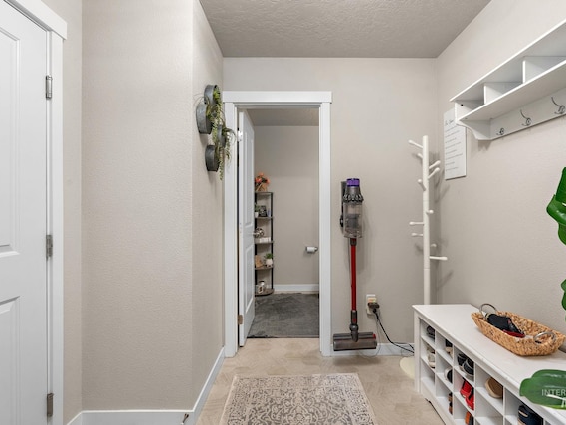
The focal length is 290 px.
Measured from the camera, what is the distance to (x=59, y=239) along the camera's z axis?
4.80 ft

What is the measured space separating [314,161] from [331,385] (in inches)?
128

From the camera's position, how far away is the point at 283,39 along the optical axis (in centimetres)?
218

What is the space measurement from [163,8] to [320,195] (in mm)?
1613

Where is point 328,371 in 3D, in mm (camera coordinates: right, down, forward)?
(347, 1196, 2164)

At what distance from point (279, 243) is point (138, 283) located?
2957mm

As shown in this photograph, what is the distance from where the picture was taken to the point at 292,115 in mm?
4064

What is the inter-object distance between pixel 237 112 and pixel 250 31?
0.64m

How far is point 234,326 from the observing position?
2.44 meters

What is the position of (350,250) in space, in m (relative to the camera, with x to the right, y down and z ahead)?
(0.56, 0.31, 2.34)

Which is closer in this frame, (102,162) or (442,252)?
(102,162)

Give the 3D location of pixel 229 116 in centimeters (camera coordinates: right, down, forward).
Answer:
(-44, -80, 245)

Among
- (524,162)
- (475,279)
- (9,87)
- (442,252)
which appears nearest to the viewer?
(9,87)

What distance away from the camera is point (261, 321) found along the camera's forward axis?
125 inches

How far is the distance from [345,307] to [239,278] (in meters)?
0.94

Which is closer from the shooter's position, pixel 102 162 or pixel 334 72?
pixel 102 162

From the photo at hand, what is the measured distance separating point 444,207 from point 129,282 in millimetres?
2276

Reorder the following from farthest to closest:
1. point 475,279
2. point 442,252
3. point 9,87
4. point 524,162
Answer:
point 442,252 → point 475,279 → point 524,162 → point 9,87

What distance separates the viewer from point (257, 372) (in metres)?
2.18

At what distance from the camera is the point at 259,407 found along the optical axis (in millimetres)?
1779

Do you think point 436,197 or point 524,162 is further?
point 436,197

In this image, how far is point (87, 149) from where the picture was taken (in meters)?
1.64

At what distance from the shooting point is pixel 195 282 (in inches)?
66.3
